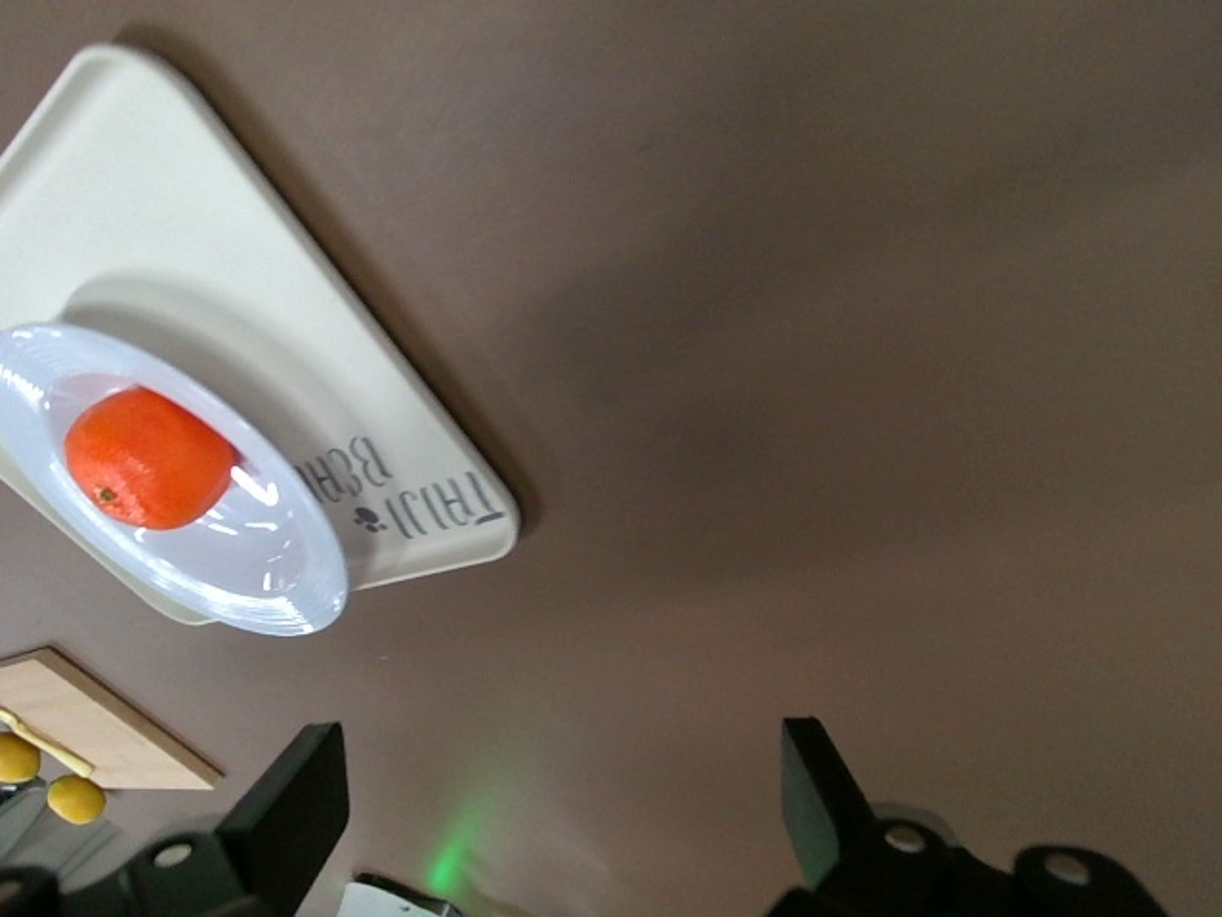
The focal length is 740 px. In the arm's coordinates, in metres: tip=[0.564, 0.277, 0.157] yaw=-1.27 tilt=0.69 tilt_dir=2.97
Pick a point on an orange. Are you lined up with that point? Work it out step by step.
Orange: at (149, 459)
Spot straight below the gripper: (730, 359)
Gap right in the image ≈ -0.267 m
Gap up in the image ≈ -0.082 m
Image right, in the arm's axes = (cos(yaw), sin(yaw)) = (cos(-1.27), sin(-1.27)) = (0.296, -0.955)
Image up, in the arm's axes = (-sin(yaw), cos(yaw)) = (0.955, 0.296)
Move = gap right * image right + gap up * image up = -0.267 * (0.296, -0.955) + (-0.082) * (0.955, 0.296) = (-0.157, 0.231) m
New position = tip + move = (0.564, 0.277) + (-0.157, 0.231) = (0.407, 0.508) m
Distance to move = sqrt((-0.157)^2 + 0.231^2) = 0.279 m
Lined up (within 0.02 m)? 0.279 >= 0.02, so no
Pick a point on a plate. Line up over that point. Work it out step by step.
Plate: at (287, 574)
Spot straight below the gripper: (730, 359)
Gap right in the image ≈ -0.247 m
Gap up in the image ≈ -0.191 m
Image right, in the arm's axes = (cos(yaw), sin(yaw)) = (cos(-1.27), sin(-1.27)) = (0.296, -0.955)
Image up, in the arm's axes = (-sin(yaw), cos(yaw)) = (0.955, 0.296)
Move = gap right * image right + gap up * image up = -0.247 * (0.296, -0.955) + (-0.191) * (0.955, 0.296) = (-0.256, 0.179) m
New position = tip + move = (0.564, 0.277) + (-0.256, 0.179) = (0.308, 0.456) m
Distance to move = sqrt((-0.256)^2 + 0.179^2) = 0.312 m
Lined up before moving (within 0.02 m)? 0.312 >= 0.02, so no
